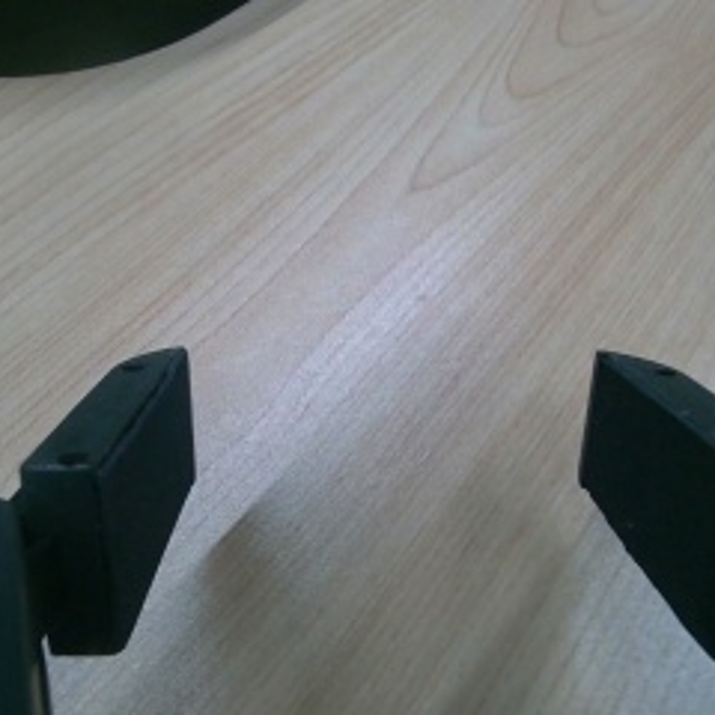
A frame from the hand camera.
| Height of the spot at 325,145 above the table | 0.0 in |
